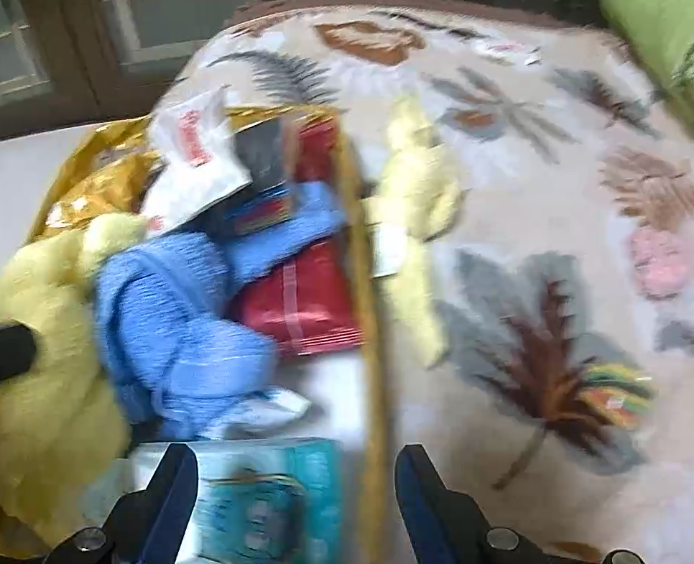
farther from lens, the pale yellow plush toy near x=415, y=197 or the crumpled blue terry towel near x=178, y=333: the pale yellow plush toy
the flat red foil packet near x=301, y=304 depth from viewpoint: 21.1 centimetres
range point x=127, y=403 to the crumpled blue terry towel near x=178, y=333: 3.7 centimetres
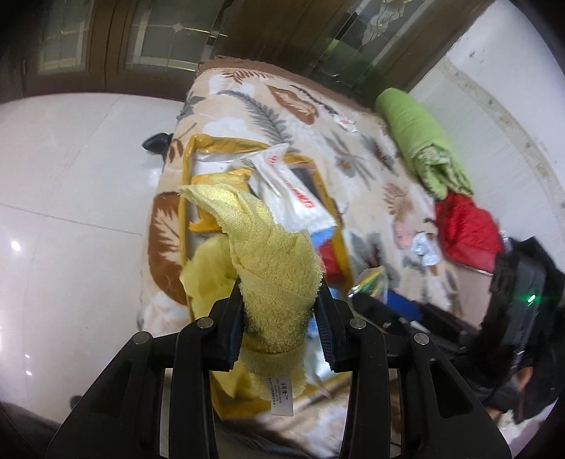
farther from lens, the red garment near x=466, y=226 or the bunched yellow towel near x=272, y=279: the red garment
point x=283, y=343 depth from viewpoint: 9.3 centimetres
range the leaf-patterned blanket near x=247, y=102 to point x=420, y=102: 117.5 centimetres
